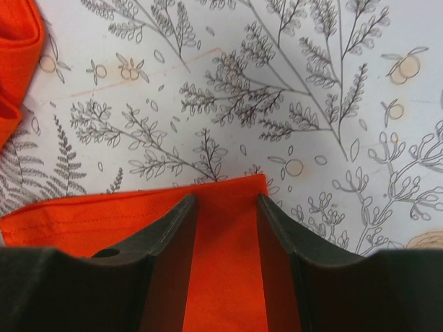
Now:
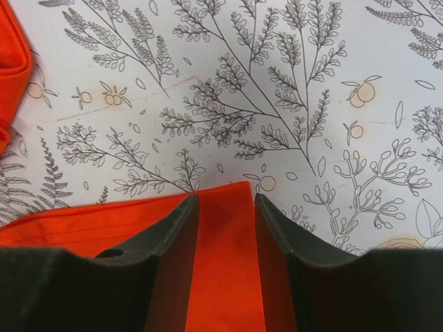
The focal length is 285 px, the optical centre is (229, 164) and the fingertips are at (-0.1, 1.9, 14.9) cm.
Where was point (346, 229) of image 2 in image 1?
[379, 219]
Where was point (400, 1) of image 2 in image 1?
out of view
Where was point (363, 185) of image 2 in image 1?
[400, 171]
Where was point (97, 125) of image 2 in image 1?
[112, 102]
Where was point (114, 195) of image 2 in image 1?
[129, 178]
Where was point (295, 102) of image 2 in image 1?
[328, 77]
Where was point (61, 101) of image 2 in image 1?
[75, 75]
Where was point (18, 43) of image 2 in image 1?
[29, 12]
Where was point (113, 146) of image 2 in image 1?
[129, 125]
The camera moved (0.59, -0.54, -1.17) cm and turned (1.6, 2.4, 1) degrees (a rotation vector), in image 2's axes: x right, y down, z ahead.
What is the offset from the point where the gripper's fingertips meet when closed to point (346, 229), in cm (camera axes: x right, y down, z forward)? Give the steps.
Match in image 1: (379, 219)
Lens distortion: small
Without the rotation = (379, 219) rotated by (-1.6, -2.4, -1) degrees = (366, 224)
Disparity in x = 366 - 346 = 20 px
Pixels from centre = 366 - 229 = 137 px
Depth = (focal length × move right - pixels from centre × move ahead) / disparity = (285 × 0.59 - 137 × (-1.17)) / 20 = (168.15 - (-160.29)) / 20 = 328.44 / 20 = 16.4 cm
Right of the camera = (x - centre x) × depth / focal length = (346 - 229) × 16.4 / 285 = 6.7 cm
Down from the camera = (y - centre y) × depth / focal length = (229 - 164) × 16.4 / 285 = 3.7 cm
Offset = (right, down, depth) - fingertips = (6.7, 3.7, 16.4) - (-0.1, 1.9, 14.9) = (6.8, 1.8, 1.5) cm
Is that point where the fingertips would close? no
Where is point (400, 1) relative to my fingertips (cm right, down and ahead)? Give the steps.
Match in image 1: out of view, so can't triangulate
Estimated depth ≈ 13.3 cm
Right of the camera ≈ 8.2 cm
Down from the camera ≈ -7.7 cm
Offset = (right, down, depth) - fingertips = (8.2, -7.7, 13.3) - (-0.1, 1.9, 14.9) = (8.3, -9.6, -1.6) cm
Is that point where the fingertips would close? no
